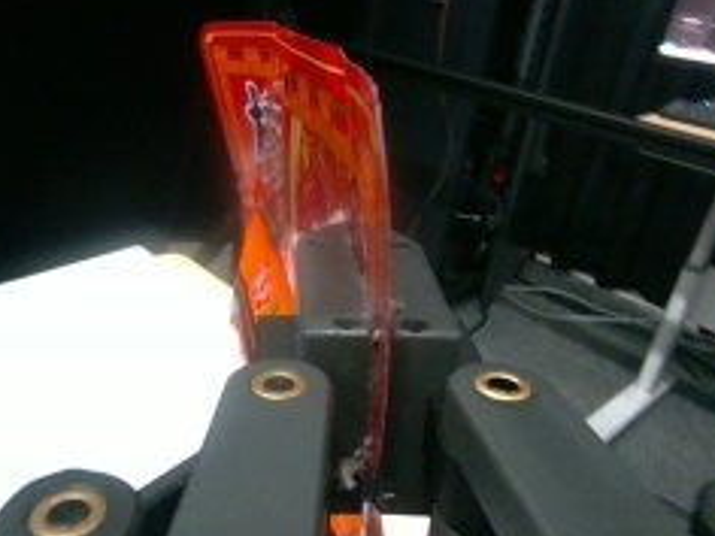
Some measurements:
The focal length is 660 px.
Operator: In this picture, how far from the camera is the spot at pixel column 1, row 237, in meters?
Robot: 1.343 m
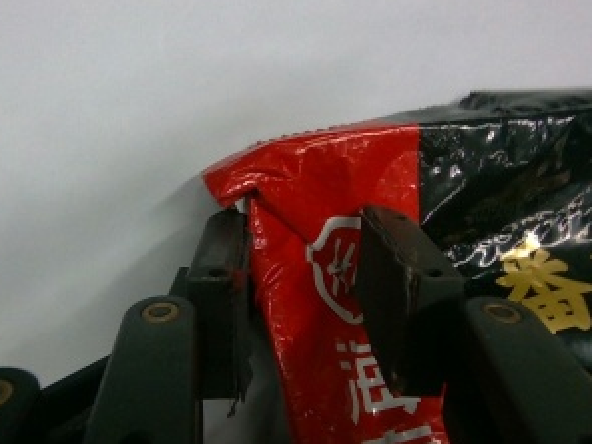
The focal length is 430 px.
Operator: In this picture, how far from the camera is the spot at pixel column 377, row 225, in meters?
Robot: 0.082 m
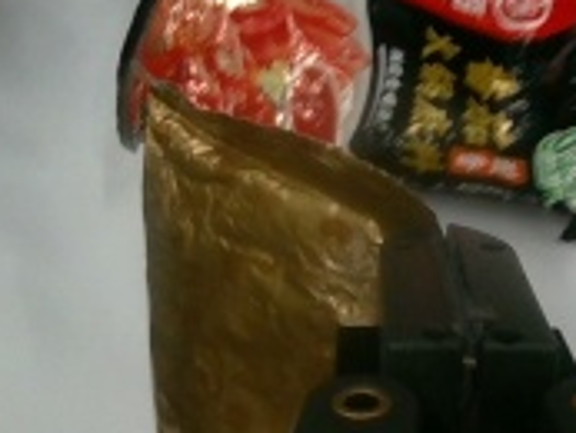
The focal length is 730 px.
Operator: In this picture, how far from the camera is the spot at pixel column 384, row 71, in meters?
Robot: 0.311 m
